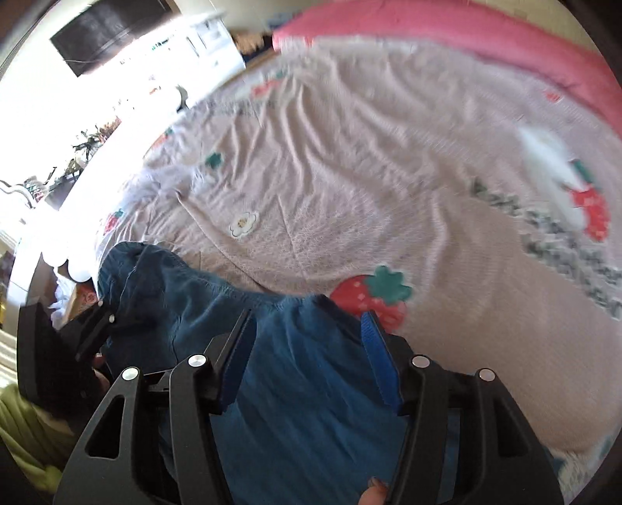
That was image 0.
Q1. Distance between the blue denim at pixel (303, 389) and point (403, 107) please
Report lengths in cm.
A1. 31.9 cm

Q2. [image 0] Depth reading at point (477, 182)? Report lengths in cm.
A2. 17.0 cm

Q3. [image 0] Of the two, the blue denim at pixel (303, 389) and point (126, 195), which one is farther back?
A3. point (126, 195)

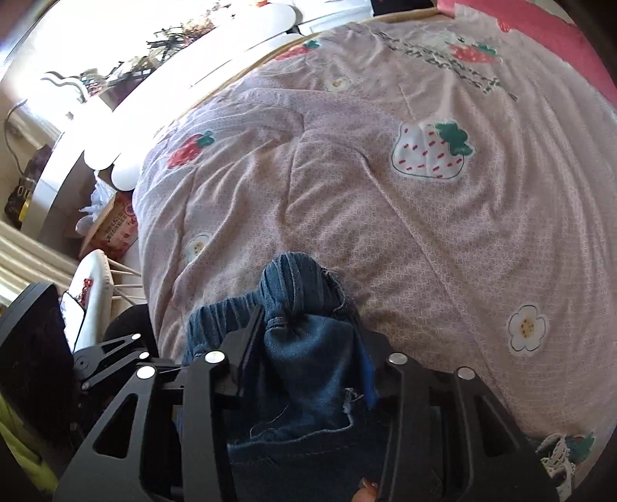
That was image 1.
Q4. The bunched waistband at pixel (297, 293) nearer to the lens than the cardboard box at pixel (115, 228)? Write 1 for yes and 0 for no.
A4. 1

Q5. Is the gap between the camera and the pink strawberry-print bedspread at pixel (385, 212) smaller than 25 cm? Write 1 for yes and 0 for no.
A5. 1

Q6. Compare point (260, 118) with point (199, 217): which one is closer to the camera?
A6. point (199, 217)

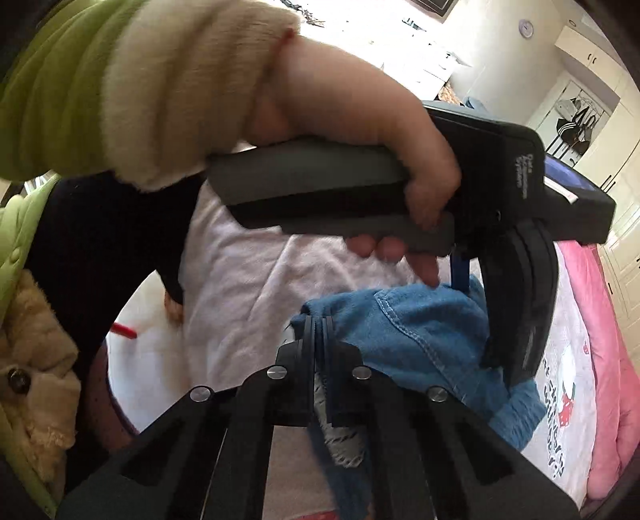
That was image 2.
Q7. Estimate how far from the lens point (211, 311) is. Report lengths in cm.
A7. 16.6 cm

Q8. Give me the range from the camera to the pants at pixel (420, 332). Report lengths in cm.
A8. 13.7 cm

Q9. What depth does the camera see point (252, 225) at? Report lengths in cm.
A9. 10.8 cm

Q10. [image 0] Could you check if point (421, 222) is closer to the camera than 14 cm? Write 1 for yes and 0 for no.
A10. 0

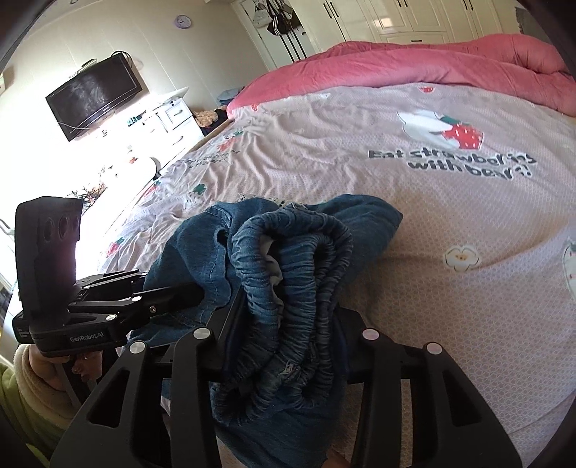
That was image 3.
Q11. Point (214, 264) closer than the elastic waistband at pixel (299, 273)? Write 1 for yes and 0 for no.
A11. 0

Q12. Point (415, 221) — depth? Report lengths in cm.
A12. 18.0 cm

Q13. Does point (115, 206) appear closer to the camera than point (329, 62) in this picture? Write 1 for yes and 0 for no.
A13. 0

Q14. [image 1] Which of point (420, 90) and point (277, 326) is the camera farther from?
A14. point (420, 90)

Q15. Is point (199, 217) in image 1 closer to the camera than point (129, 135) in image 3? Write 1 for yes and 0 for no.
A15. 1

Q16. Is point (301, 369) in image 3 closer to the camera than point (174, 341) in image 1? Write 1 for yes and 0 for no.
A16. 1

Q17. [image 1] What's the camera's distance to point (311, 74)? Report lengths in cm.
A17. 23.8 cm

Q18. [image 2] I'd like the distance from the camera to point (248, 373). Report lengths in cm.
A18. 14.3 cm

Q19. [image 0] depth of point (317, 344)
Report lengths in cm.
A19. 12.6 cm

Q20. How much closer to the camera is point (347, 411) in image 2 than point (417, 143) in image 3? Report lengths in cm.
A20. 18.8 cm

